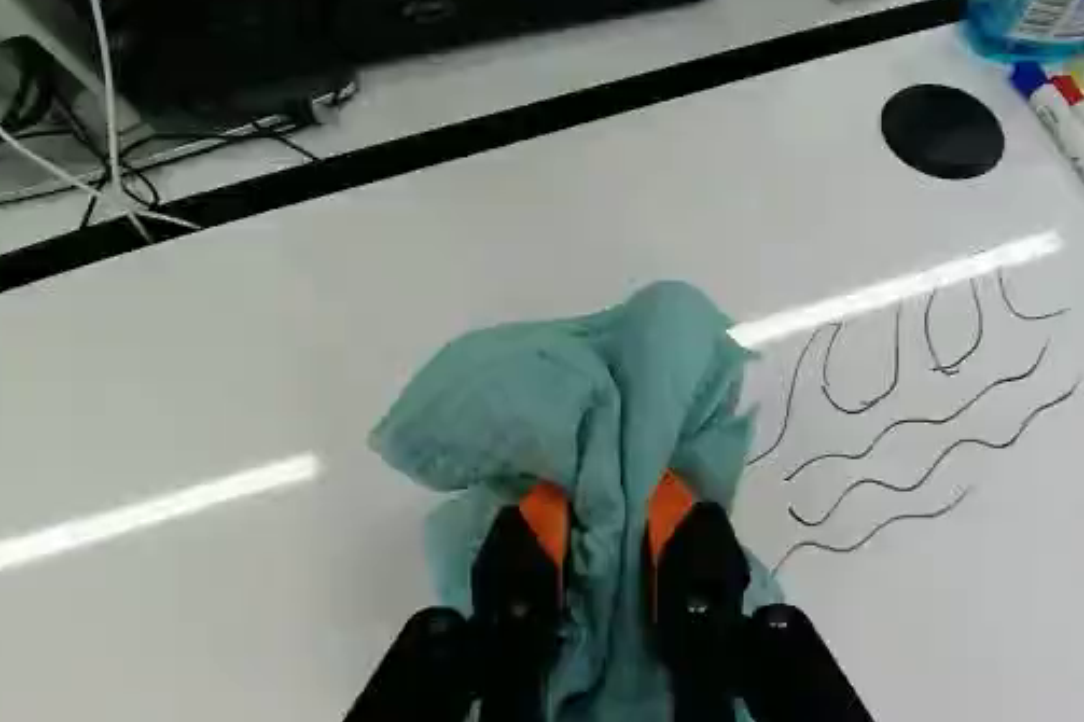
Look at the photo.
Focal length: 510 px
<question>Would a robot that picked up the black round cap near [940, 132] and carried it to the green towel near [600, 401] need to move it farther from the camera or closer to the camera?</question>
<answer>closer</answer>
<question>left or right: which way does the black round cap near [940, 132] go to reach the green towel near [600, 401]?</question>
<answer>left</answer>
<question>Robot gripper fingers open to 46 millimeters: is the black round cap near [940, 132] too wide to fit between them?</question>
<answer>yes</answer>
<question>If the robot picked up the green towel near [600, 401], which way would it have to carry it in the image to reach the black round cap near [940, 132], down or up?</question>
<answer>up</answer>
